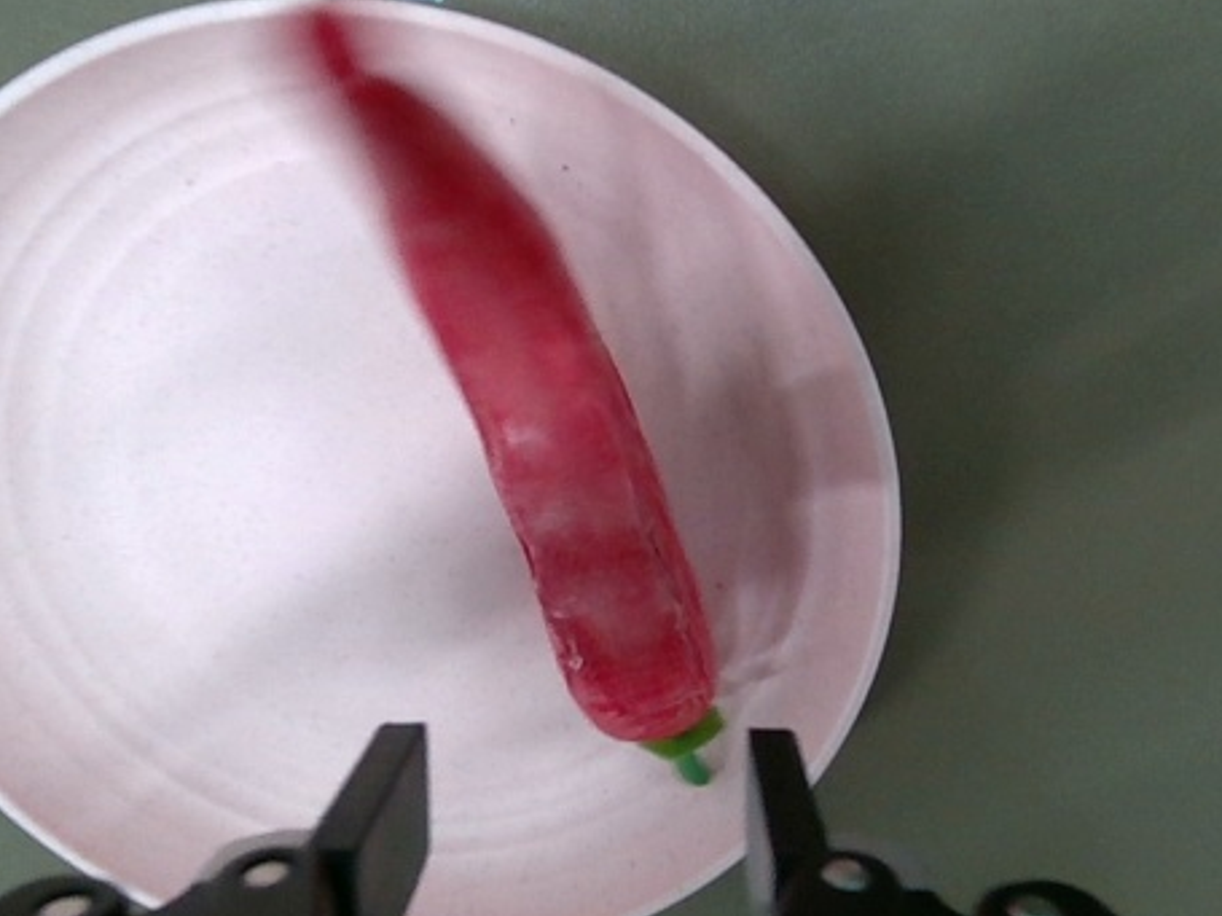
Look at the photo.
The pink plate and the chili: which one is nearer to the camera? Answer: chili
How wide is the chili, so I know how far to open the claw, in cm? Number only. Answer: 2.7
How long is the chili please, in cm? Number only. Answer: 15.3
